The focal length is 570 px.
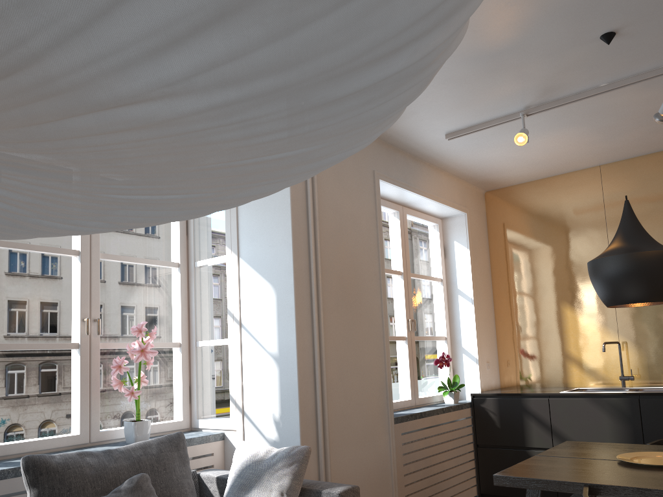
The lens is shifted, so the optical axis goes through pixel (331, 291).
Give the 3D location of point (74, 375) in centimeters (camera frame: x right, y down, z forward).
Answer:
(-1381, 449, 3081)

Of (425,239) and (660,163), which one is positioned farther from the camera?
(425,239)

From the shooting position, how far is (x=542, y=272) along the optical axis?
522cm

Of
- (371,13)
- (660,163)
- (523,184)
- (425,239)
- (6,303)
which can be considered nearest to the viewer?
(371,13)

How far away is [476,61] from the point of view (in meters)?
3.10

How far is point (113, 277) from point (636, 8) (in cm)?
5172

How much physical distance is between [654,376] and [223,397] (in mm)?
52669

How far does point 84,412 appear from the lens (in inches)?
126

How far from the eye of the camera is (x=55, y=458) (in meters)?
2.49

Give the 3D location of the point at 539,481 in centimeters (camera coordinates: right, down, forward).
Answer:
(88, 80, 242)

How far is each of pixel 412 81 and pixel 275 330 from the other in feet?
8.95

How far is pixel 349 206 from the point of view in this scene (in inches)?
149

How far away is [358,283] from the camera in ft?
12.3

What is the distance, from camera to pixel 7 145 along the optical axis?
0.58 m

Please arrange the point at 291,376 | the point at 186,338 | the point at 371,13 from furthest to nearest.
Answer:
the point at 186,338, the point at 291,376, the point at 371,13

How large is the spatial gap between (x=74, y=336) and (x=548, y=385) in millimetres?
30539

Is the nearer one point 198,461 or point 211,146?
point 211,146

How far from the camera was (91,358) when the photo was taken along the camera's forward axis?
326 cm

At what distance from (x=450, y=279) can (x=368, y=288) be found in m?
1.66

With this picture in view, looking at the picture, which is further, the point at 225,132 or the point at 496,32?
the point at 496,32

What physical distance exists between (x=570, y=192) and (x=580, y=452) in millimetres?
2857

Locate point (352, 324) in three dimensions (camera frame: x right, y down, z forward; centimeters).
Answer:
(13, 21, 366)

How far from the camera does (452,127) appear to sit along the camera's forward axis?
398 centimetres
